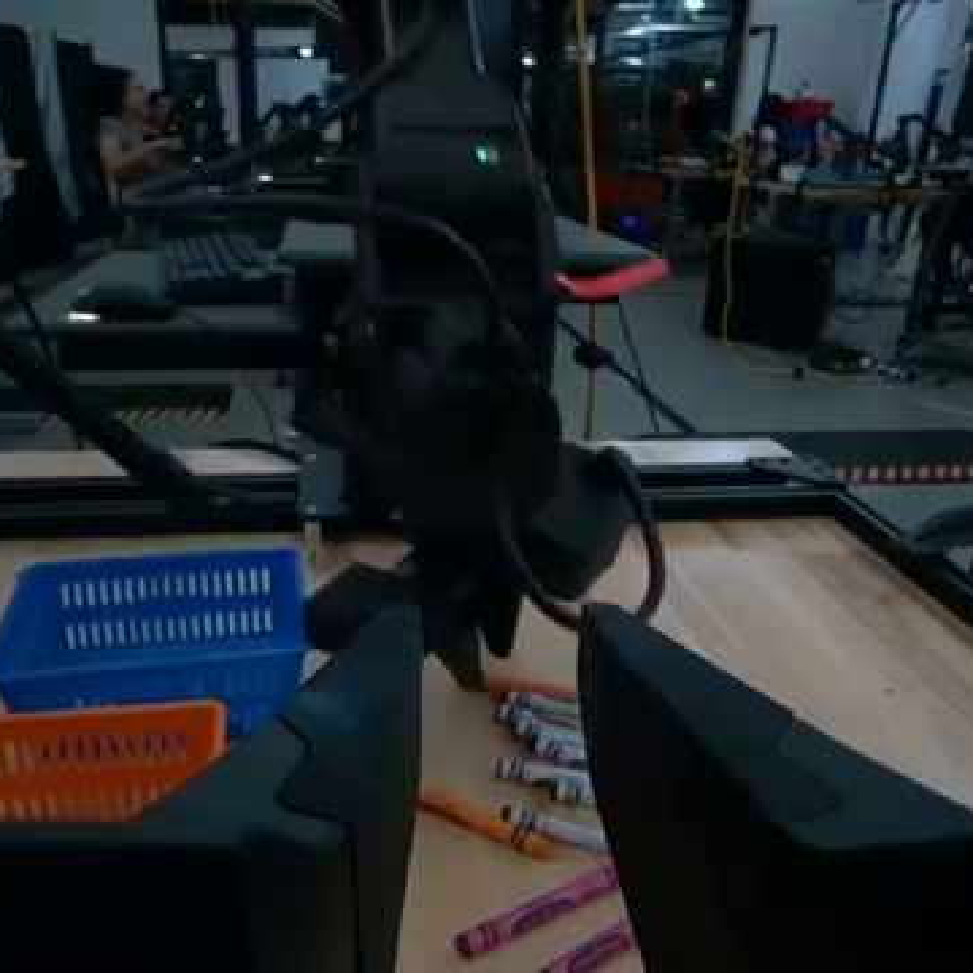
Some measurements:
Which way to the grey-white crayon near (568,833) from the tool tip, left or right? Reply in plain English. With respect to the fingers, the grey-white crayon near (568,833) is located on the right.
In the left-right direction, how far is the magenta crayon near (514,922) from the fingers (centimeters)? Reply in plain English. The lateral offset of the magenta crayon near (514,922) from the gripper fingertips is 2.9 cm right.
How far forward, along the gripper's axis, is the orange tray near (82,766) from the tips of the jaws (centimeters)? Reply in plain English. The axial distance from the jaws to the orange tray near (82,766) is 21.2 cm.
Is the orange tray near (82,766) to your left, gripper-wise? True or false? True
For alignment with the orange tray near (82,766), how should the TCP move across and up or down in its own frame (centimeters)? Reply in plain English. To line the gripper up with the orange tray near (82,766) in its own frame, it should move 15.2 cm left and 18.6 cm down.
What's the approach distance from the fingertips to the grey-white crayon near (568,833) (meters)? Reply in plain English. Projected onto the approach axis, the distance from the fingertips to the grey-white crayon near (568,833) comes to 0.209 m.
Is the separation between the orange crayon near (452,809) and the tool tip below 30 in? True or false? True
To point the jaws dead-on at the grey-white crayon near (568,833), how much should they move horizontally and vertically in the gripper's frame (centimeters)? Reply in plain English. To line the gripper up with the grey-white crayon near (568,833) in its own frame, it should move 5.7 cm right and 21.9 cm down.
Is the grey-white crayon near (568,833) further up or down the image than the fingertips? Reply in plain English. In the image, the grey-white crayon near (568,833) appears further down.
